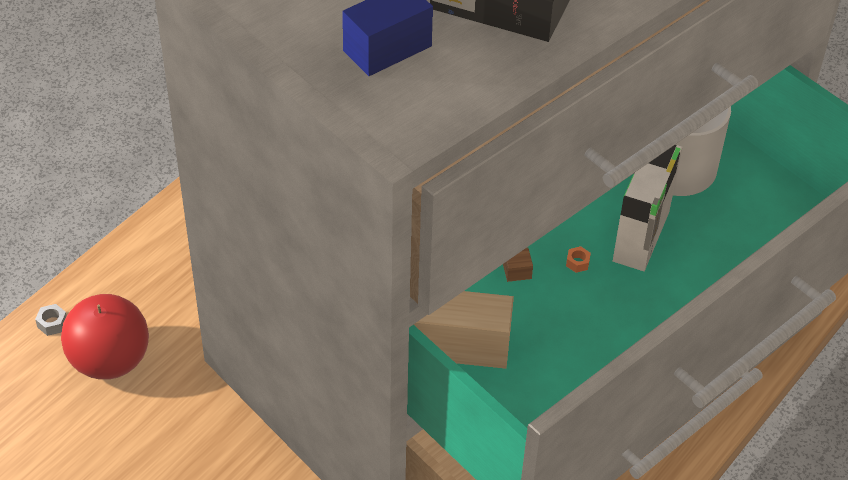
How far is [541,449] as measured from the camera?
3.836ft

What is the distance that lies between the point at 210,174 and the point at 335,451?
10.79 inches

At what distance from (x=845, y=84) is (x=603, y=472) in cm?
148.0

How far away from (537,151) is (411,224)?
109mm

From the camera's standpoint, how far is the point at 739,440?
151.3 cm

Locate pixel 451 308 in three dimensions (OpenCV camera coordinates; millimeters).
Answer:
(22, 56, 1321)

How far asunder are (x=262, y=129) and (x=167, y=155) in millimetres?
1431

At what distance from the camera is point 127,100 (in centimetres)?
266.0

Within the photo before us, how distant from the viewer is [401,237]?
1.118m

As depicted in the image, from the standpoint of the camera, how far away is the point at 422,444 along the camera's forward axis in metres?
1.478

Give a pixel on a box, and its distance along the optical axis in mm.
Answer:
(646, 209), 1358 mm

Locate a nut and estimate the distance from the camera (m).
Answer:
[48, 314], 1.583 m

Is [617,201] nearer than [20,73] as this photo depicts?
Yes

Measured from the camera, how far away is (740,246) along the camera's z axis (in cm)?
143.8

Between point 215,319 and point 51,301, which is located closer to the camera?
point 215,319

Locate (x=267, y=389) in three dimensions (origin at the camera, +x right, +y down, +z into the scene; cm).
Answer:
(-14.0, 13.4, 146.2)

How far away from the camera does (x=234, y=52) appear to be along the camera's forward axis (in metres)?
1.152

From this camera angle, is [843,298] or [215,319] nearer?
[215,319]

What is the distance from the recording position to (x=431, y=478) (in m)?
1.349
